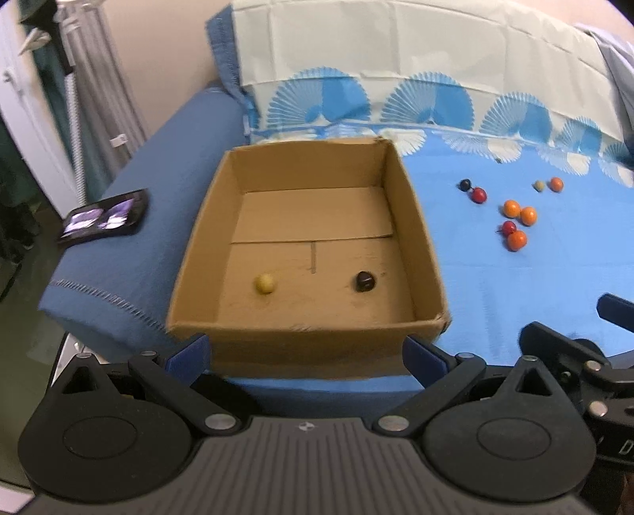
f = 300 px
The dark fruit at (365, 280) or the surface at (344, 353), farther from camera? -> dark fruit at (365, 280)
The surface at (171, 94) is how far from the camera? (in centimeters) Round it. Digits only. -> 83
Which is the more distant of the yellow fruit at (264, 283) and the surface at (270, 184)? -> surface at (270, 184)
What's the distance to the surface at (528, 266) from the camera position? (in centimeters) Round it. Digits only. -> 41
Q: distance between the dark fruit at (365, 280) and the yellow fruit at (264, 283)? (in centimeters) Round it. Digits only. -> 13
